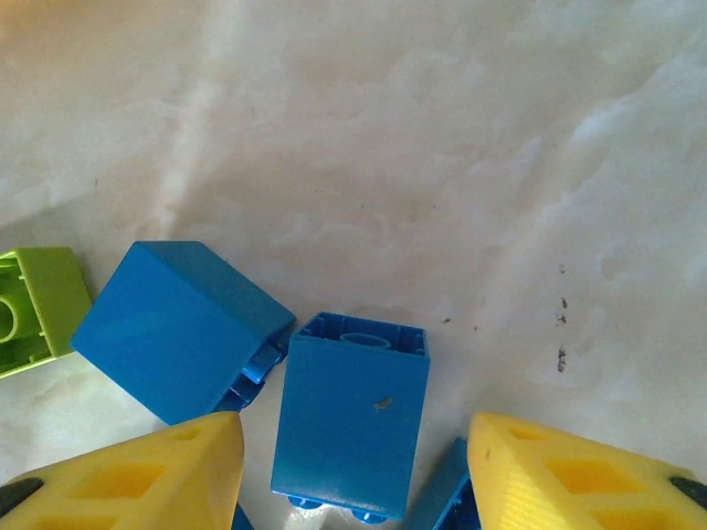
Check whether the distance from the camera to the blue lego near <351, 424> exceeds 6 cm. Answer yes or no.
yes

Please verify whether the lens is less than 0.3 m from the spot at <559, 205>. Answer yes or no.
yes

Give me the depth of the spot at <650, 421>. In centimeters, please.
Maybe 12.0 cm.

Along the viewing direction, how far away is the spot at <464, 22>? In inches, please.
4.7 in or so.

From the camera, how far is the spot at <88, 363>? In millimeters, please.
About 139 mm from the camera.

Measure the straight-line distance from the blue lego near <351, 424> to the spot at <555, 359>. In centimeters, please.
Straight line: 6.4 cm.

